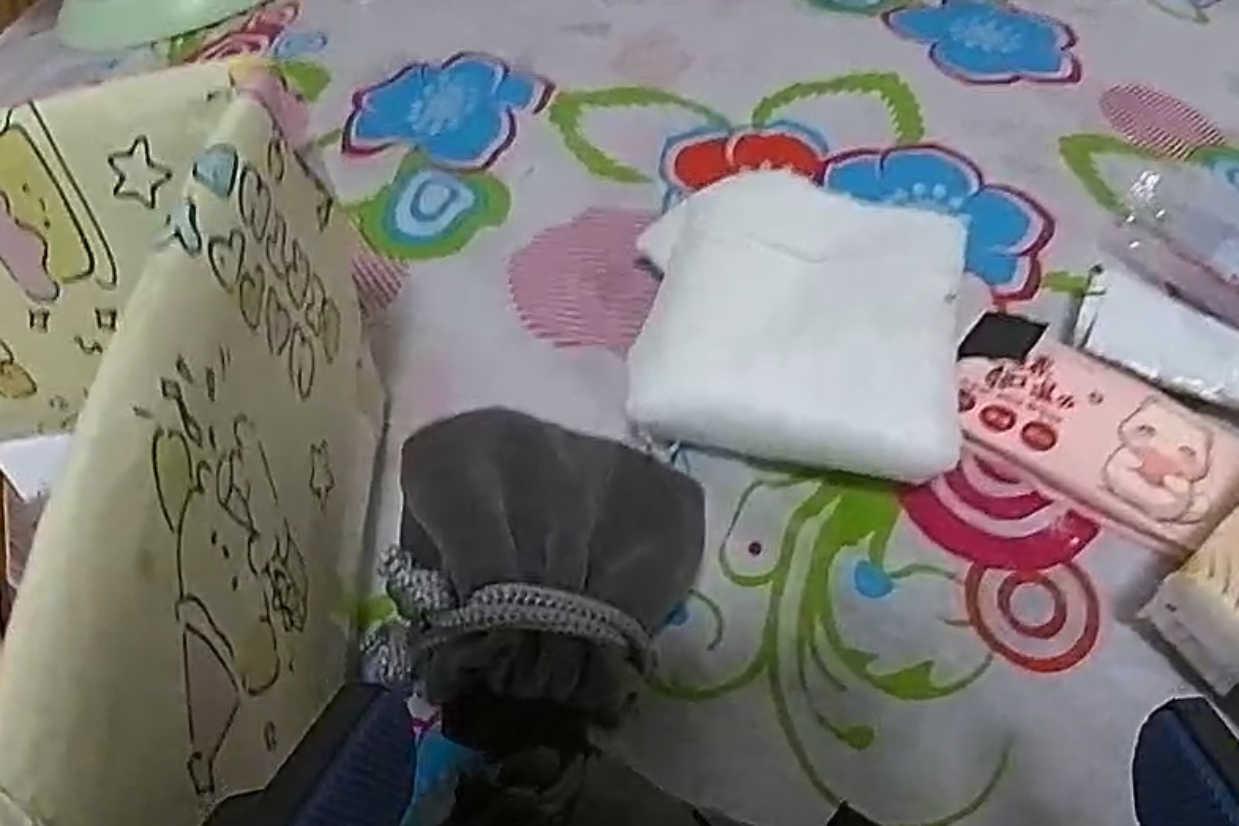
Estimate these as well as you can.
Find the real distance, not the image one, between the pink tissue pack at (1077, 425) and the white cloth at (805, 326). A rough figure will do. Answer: 68 mm
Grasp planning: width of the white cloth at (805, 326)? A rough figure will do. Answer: 69 mm
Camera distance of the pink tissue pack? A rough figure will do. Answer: 220 mm
